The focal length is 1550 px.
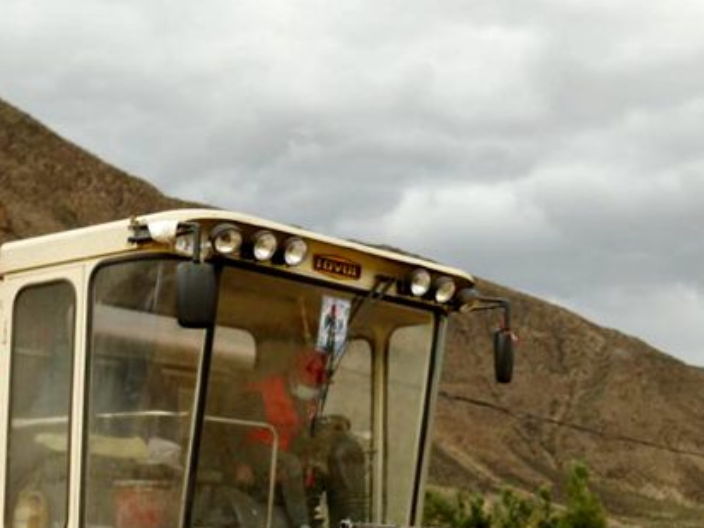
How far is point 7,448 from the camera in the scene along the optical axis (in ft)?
27.5

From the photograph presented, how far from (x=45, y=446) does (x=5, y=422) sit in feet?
1.10

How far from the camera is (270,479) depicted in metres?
8.24

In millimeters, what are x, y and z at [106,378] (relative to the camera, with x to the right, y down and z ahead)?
(-1220, 584, 8007)

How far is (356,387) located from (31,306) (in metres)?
1.80

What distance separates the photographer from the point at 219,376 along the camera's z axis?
26.4ft

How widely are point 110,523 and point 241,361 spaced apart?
108cm

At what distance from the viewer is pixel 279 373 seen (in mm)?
8407

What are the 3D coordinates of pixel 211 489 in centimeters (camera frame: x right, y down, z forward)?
(-71, 115, 795)

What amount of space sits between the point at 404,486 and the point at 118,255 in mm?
2220

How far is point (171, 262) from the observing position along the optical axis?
7931 millimetres

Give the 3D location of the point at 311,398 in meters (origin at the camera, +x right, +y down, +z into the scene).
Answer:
(-0.22, 0.74, 8.51)

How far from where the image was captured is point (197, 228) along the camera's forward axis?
25.0 feet

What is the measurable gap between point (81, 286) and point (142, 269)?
0.34m

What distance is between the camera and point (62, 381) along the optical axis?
26.9 feet

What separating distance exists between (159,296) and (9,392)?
1.06 meters

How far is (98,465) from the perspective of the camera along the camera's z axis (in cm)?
786

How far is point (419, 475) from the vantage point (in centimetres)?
913
